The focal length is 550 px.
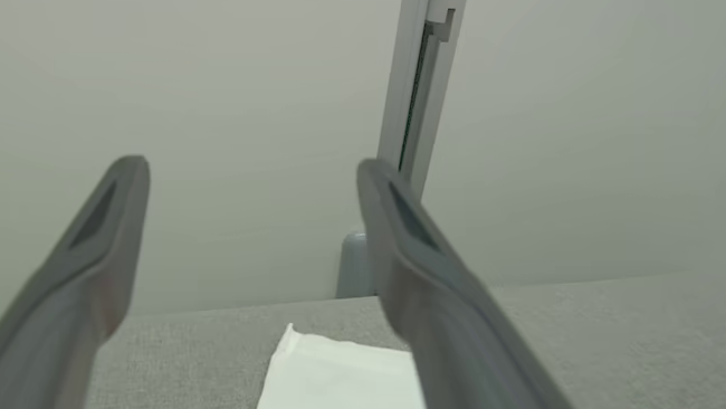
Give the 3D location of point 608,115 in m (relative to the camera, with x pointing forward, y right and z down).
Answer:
(0.690, 0.286, -0.106)

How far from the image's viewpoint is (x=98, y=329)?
0.259 ft

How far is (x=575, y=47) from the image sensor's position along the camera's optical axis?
24.77 inches

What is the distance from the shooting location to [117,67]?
1.586 feet

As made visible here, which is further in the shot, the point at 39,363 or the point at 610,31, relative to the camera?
the point at 610,31

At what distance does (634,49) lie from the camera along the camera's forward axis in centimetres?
65.4

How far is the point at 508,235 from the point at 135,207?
2.251 feet

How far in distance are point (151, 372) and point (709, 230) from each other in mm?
811

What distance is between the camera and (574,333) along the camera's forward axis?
0.37 m

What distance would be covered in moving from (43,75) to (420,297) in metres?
0.51

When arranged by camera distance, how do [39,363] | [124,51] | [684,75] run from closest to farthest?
[39,363]
[124,51]
[684,75]

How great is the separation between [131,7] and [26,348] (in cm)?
47.4

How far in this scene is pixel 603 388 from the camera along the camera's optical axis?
0.32 metres

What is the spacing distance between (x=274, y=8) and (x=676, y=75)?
485mm

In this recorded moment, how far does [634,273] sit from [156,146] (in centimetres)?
67.4

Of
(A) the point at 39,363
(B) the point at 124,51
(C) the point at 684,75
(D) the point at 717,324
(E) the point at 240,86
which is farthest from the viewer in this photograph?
(C) the point at 684,75

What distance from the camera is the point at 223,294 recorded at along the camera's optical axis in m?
0.65

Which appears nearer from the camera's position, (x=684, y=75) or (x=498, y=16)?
(x=498, y=16)

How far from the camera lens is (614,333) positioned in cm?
37.5

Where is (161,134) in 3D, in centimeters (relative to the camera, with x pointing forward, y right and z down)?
(53.1, -20.3, -6.9)

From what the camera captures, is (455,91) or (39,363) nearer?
(39,363)

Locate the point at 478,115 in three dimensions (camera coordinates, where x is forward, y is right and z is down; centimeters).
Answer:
(63.8, 12.8, -10.0)

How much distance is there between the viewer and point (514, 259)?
76.5 centimetres
